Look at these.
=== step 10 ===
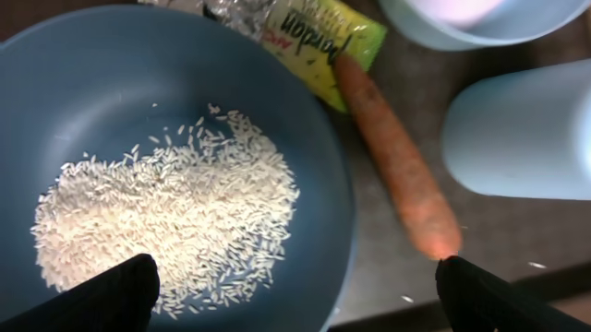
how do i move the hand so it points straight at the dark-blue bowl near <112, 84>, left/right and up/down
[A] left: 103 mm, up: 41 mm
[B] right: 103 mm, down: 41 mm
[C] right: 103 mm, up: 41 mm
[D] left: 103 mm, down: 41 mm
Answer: [A] left: 103 mm, up: 41 mm
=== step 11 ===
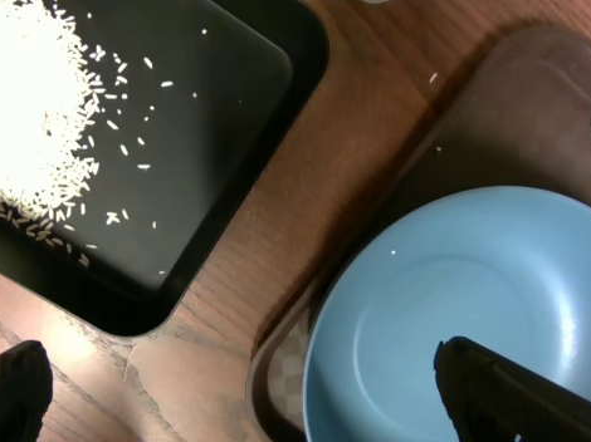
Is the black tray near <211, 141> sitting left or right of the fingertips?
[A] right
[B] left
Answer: [B] left
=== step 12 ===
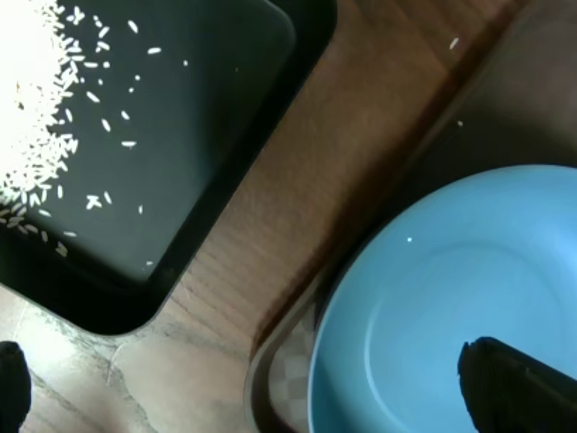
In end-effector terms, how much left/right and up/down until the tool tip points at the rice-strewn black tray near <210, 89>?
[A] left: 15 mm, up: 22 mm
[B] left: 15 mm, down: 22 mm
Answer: [A] left: 15 mm, up: 22 mm
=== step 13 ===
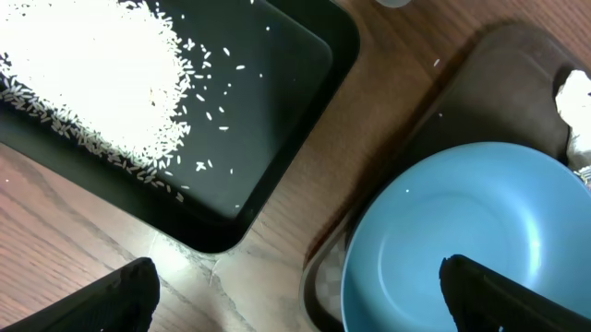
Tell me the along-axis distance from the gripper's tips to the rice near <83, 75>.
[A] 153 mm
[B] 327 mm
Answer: [A] 153 mm
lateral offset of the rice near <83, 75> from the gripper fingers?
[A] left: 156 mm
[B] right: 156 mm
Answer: [A] left: 156 mm
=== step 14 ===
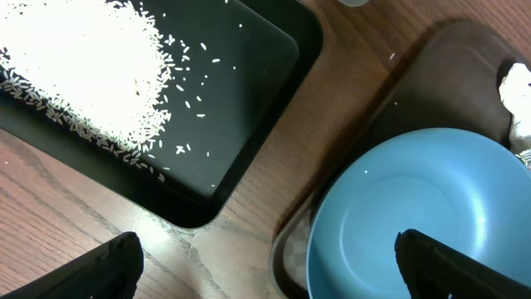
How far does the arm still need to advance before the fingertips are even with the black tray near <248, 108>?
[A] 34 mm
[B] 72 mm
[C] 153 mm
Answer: [C] 153 mm
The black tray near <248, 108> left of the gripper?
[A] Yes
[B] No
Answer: [A] Yes
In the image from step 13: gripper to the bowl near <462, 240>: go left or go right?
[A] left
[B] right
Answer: [B] right
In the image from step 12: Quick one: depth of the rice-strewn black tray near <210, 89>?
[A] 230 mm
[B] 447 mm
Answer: [A] 230 mm
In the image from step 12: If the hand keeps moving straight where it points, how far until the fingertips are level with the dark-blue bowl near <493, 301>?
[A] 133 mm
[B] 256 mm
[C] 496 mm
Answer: [A] 133 mm
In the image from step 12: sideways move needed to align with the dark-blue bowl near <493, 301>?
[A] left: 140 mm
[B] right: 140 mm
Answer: [B] right: 140 mm
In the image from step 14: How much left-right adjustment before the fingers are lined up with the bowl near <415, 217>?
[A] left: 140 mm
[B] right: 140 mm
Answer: [B] right: 140 mm
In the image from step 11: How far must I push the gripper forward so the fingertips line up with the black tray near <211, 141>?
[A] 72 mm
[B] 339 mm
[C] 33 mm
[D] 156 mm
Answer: [D] 156 mm
